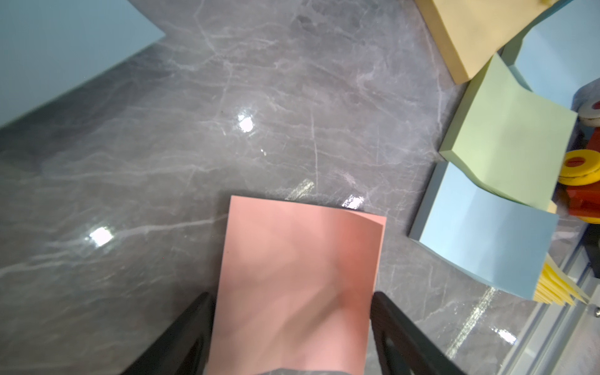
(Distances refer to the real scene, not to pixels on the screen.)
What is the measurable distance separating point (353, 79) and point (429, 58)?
6.0 cm

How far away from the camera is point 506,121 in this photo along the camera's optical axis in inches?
5.96

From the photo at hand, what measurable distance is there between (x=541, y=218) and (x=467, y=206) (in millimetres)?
39

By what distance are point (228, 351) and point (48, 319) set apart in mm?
69

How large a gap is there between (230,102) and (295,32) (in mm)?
48

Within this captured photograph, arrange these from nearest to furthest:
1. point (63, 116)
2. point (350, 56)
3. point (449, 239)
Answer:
point (63, 116)
point (350, 56)
point (449, 239)

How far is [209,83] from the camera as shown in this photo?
0.305ft

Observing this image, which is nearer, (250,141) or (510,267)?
(250,141)

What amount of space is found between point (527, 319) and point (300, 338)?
0.216m

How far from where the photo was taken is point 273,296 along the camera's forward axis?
10.0 centimetres

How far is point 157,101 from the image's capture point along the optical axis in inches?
3.39

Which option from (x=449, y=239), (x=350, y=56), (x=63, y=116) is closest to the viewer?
(x=63, y=116)

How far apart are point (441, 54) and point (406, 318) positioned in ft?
0.497

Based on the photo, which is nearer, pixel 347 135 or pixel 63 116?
pixel 63 116

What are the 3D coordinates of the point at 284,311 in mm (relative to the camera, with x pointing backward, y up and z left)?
(-102, -56, 8)

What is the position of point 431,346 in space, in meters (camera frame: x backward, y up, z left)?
(-0.067, -0.046, -0.040)

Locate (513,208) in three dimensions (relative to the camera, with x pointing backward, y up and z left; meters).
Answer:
(-0.143, -0.013, -0.140)

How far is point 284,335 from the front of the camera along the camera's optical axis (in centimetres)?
10.2

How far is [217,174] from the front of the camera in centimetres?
9.6

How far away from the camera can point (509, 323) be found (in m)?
0.180

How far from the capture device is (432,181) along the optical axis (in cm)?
14.0

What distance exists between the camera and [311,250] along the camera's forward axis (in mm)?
106
